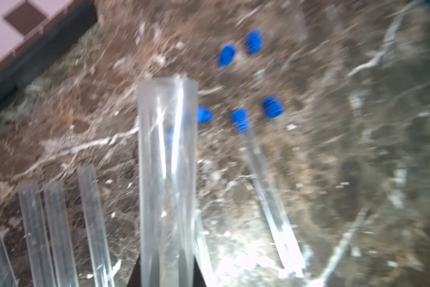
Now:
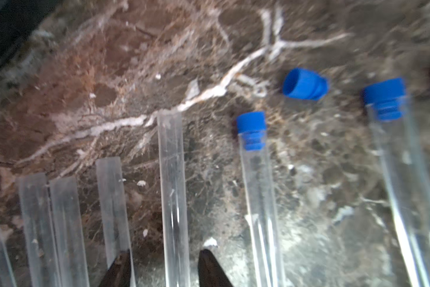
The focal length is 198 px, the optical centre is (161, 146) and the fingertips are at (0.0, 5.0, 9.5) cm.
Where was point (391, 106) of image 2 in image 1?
[243, 123]
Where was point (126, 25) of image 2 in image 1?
[94, 83]
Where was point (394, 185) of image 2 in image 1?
[253, 166]
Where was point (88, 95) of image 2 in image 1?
[69, 126]
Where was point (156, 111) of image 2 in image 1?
[116, 134]
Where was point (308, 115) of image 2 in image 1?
[206, 130]
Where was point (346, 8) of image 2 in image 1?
[218, 74]
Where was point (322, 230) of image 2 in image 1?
[221, 197]
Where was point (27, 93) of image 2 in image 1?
[21, 128]
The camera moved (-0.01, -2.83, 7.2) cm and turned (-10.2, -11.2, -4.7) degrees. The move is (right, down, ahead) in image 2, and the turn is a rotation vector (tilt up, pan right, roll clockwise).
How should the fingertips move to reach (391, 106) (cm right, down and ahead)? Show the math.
In image 1: (243, 123)
Lens distortion: small
Corrected for the turn = (243, 123) rotated by (10.2, 11.2, 4.7) degrees = (301, 91)
Disparity in x = 301 − 391 = -90 px
Pixels from centre = 301 − 161 = 140 px
Depth = (focal length × move right − pixels from centre × move ahead) / disparity = (198 × (-0.01) − 140 × 7.2) / (-90) = (-1.98 − 1008) / (-90) = -1009.98 / (-90) = 11.2 cm
Right of the camera ≈ 13.0 cm
Down from the camera ≈ -2.1 cm
Offset = (right, down, depth) − fingertips = (13.0, -2.1, 11.2) − (0.0, 5.0, 9.5) = (13.0, -7.1, 1.7) cm
Between the fingers? no
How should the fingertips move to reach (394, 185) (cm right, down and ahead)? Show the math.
In image 1: (253, 166)
Lens distortion: small
Corrected for the turn = (253, 166) rotated by (10.2, 11.2, 4.7) degrees = (304, 141)
Disparity in x = 304 − 394 = -90 px
Pixels from centre = 304 − 161 = 143 px
Depth = (focal length × move right − pixels from centre × move ahead) / disparity = (198 × (-0.01) − 143 × 7.2) / (-90) = (-1.98 − 1029.6) / (-90) = -1031.58 / (-90) = 11.5 cm
Right of the camera ≈ 13.6 cm
Down from the camera ≈ 2.1 cm
Offset = (right, down, depth) − fingertips = (13.6, 2.1, 11.5) − (0.0, 5.0, 9.5) = (13.6, -2.9, 2.0) cm
Between the fingers? no
